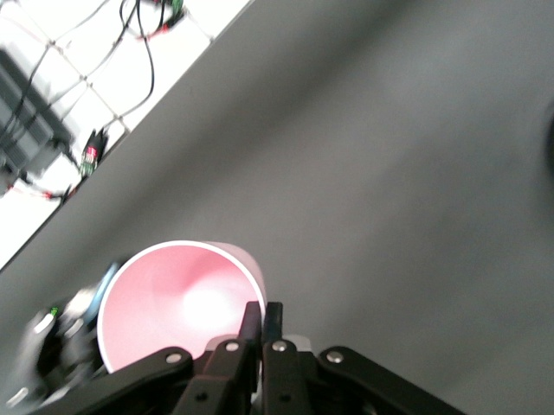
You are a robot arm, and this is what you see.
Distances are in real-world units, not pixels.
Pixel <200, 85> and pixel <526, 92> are 0.543 metres apart.
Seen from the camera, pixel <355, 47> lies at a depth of 0.561 metres.
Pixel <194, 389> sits 0.089 metres from the camera.
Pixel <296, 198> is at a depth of 0.603 metres.
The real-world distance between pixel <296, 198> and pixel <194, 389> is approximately 0.521 metres.
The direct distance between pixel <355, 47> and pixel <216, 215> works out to 0.382 metres.
